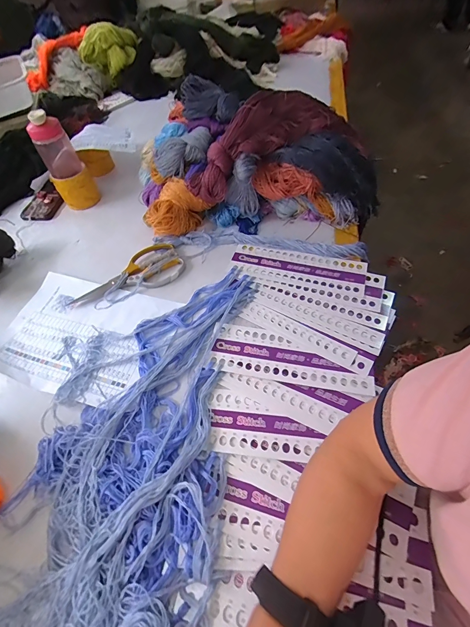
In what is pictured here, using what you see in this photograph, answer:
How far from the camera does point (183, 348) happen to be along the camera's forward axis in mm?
484

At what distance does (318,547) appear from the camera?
0.870 ft

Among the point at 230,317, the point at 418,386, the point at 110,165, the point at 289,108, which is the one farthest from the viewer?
the point at 110,165

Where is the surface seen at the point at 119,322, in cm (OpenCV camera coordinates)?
(-20.1, 1.5, 53.6)

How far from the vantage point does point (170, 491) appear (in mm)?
360

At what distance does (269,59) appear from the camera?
1.231 meters

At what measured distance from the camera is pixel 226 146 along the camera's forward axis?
0.551 m

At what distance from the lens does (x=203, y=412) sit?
42.2cm

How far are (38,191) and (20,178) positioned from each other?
6.5cm

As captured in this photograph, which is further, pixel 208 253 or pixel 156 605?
pixel 208 253

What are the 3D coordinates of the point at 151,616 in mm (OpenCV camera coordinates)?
(-79, 288, 294)

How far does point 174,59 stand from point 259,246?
980 mm

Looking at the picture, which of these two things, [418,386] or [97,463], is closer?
[418,386]

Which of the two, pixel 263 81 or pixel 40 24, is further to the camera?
pixel 40 24

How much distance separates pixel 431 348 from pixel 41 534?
1.322 m

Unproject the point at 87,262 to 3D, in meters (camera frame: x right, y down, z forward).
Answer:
(-0.298, -0.102, 0.619)

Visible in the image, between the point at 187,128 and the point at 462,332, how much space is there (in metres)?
1.261

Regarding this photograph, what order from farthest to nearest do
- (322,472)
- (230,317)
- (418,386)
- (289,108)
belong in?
1. (289,108)
2. (230,317)
3. (322,472)
4. (418,386)

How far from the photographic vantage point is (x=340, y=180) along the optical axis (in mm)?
596

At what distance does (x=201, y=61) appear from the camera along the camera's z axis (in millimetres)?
1216

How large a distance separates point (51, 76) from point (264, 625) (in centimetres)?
160.3

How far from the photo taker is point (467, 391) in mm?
212

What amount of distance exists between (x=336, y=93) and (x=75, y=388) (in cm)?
123.6
